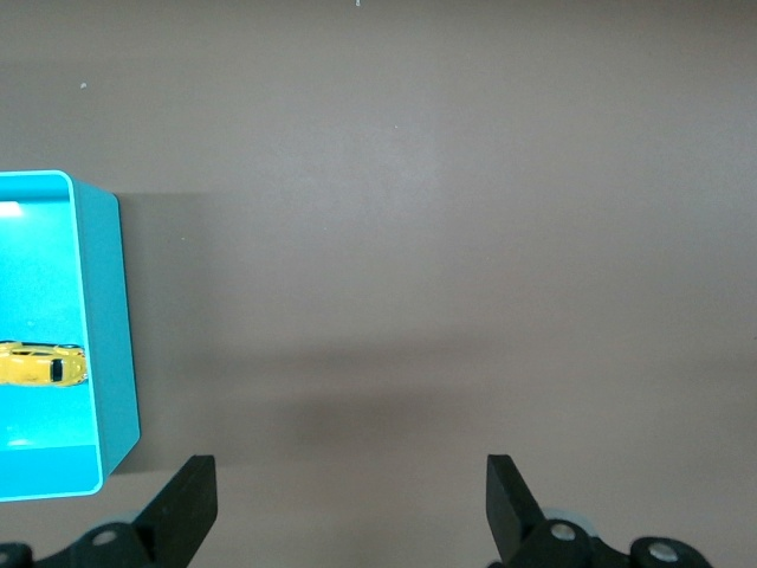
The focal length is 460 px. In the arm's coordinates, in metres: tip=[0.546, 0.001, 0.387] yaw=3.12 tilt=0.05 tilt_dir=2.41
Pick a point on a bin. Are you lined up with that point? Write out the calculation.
Bin: pixel (107, 343)
Spot straight below the gripper: (360, 300)
Gap right in the image ≈ -0.269 m
Gap up in the image ≈ -0.029 m
Image right, in the arm's axes = (cos(yaw), sin(yaw)) = (cos(3.12), sin(3.12)) = (-1.000, 0.022)
Image up, in the arm's axes = (-sin(yaw), cos(yaw)) = (-0.022, -1.000)
Move = gap right × image right + gap up × image up = -0.269 × (-1.000, 0.022) + (-0.029) × (-0.022, -1.000) = (0.270, 0.023) m
Goal = tip + move = (0.546, 0.001) + (0.270, 0.023) = (0.816, 0.024) m
Length of the move = √(0.270² + 0.023²) = 0.271 m
Lined up (within 0.02 m)? 0.271 ≥ 0.02, so no
